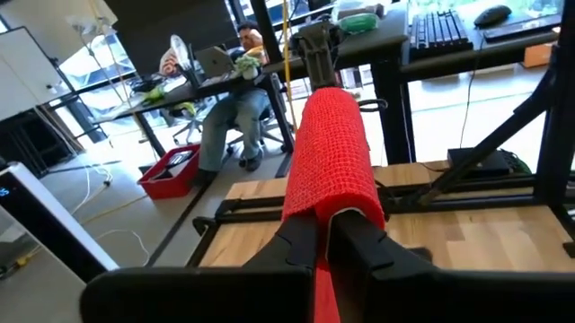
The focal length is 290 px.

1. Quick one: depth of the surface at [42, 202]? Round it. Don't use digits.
one hundred twenty-nine centimetres
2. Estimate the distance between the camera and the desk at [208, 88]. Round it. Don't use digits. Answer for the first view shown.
one hundred ninety-eight centimetres
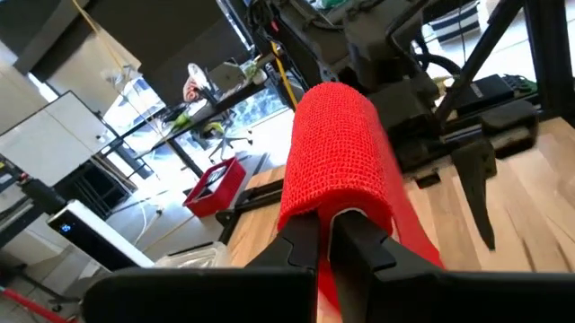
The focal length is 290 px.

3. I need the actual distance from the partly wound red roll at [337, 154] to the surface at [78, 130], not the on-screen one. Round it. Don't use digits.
four hundred forty-five centimetres
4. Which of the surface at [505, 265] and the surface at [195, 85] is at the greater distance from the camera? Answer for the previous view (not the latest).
the surface at [195, 85]
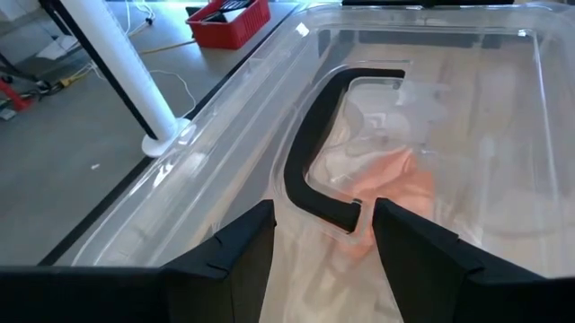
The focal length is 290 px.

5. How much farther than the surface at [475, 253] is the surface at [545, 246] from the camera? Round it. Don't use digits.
fifteen centimetres
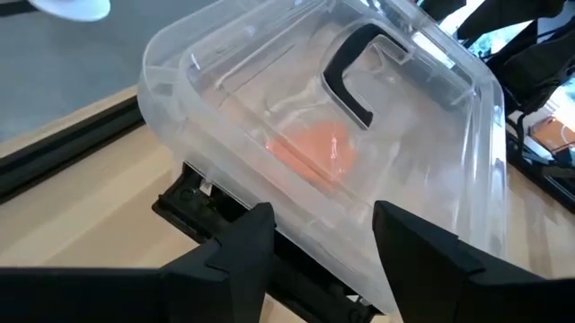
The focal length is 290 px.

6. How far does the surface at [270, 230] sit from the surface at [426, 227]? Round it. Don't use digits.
five centimetres
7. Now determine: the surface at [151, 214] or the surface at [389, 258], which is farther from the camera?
the surface at [151, 214]
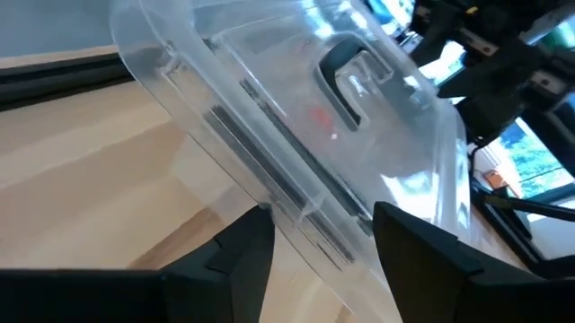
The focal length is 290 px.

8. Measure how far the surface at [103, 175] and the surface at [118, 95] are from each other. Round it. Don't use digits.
eight centimetres
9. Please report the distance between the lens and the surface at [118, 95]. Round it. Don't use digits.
twenty-six centimetres
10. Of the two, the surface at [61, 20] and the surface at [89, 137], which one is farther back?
the surface at [61, 20]
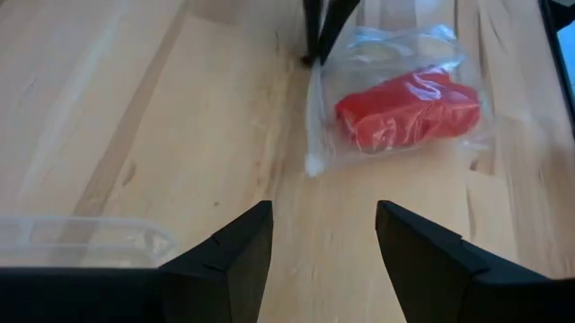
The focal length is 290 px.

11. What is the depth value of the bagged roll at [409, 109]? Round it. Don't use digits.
twenty-one centimetres
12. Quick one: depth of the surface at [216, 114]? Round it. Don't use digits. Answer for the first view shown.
two hundred thirty-nine centimetres
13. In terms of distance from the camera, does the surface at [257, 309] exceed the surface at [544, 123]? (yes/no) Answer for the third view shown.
no
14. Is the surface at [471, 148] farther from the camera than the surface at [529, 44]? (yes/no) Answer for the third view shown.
no
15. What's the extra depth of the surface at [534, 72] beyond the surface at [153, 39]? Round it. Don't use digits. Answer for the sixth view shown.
ten centimetres
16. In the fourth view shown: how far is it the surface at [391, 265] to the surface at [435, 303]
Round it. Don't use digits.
two centimetres
